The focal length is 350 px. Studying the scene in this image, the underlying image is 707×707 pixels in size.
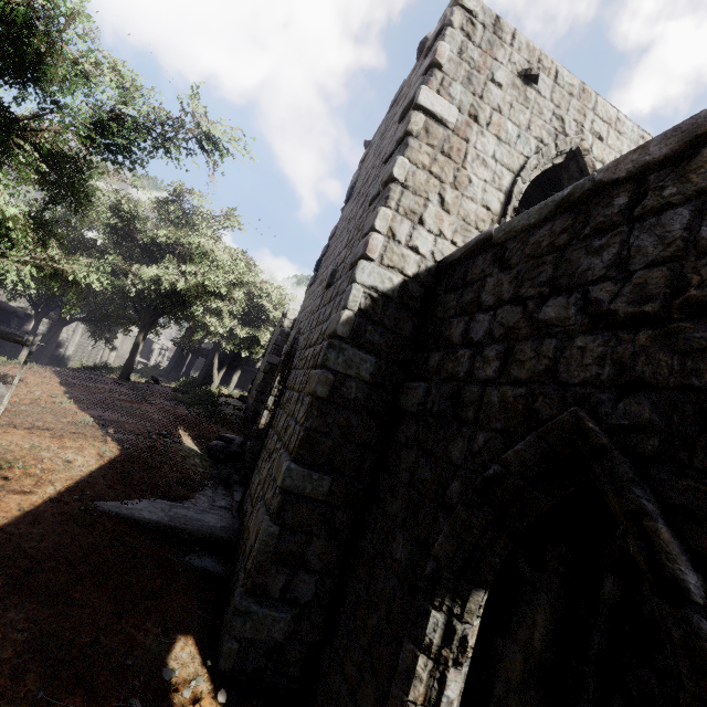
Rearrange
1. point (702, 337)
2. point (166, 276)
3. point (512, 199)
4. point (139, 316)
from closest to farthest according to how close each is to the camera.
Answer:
point (702, 337) < point (512, 199) < point (166, 276) < point (139, 316)

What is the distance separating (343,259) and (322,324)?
1391 millimetres

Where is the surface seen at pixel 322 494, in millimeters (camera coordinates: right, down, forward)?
(-402, 1798, 4512)

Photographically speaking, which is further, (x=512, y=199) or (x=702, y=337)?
(x=512, y=199)

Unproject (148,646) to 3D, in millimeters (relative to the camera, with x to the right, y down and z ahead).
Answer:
(-2261, 3236, 3900)

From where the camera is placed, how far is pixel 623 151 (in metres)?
6.77

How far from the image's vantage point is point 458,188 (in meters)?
5.52

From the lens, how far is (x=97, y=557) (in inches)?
186

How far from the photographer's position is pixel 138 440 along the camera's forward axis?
8.07 meters

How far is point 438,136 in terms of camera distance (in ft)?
17.9

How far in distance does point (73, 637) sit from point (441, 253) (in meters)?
6.32

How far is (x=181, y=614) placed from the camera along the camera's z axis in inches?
178

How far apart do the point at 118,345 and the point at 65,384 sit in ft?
88.5

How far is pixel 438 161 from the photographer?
17.8ft

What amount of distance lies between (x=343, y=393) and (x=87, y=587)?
3.84 m

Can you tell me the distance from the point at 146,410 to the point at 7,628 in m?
8.30

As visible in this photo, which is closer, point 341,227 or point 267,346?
point 341,227

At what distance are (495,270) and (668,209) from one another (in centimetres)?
166

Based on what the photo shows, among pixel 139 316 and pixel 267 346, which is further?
pixel 267 346

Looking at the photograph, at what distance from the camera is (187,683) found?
12.3 ft

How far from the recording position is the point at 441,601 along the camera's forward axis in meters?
2.89

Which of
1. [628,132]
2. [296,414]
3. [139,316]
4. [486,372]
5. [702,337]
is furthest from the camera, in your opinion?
[139,316]

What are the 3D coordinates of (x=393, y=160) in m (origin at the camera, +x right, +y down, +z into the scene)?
(0.60, -2.87, 5.26)
